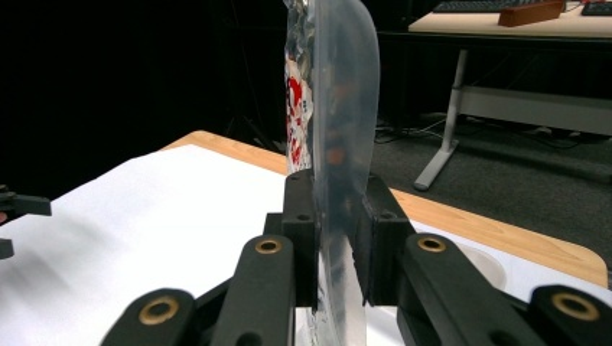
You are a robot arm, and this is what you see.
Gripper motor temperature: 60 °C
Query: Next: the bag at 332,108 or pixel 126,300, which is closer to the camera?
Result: The bag at 332,108
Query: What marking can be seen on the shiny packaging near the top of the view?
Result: It has red markings on a white background.
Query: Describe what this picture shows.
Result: A black gripper holds a translucent plastic item and shiny packaging upright over a white-covered table with a wooden edge, with another desk in the background.
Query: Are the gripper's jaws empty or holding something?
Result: The jaws are closed around something and holding it.
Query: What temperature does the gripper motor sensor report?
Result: The gripper motor temperature is 60 °C.
